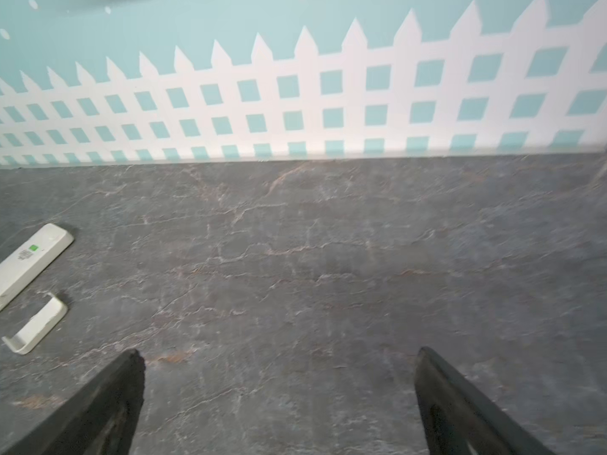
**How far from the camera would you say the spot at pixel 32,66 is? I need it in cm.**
41.1 centimetres

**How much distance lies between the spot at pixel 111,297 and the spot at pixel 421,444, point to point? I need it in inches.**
12.8 inches

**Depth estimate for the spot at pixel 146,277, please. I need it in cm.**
32.7 centimetres

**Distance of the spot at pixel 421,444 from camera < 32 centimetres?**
Yes

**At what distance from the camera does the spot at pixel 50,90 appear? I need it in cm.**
44.0 centimetres

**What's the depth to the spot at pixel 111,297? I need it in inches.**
12.5 inches

